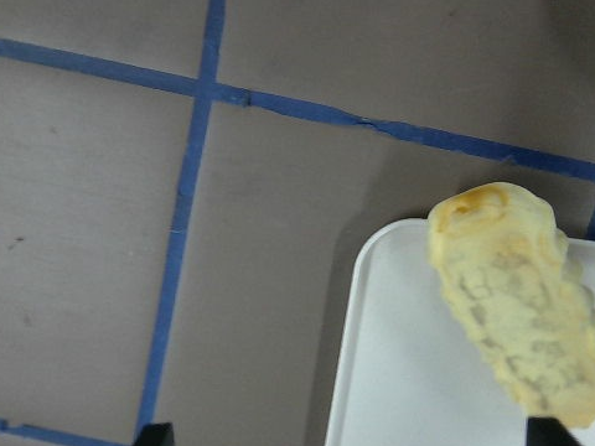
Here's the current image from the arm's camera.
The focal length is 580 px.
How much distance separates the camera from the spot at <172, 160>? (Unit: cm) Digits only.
33.0
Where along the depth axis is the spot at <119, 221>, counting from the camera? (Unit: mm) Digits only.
339
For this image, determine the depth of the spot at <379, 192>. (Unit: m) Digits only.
0.330
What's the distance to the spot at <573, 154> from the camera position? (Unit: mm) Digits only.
320
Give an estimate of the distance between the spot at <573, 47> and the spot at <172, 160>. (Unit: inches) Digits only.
9.0
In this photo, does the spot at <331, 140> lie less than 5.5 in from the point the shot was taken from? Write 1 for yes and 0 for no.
0
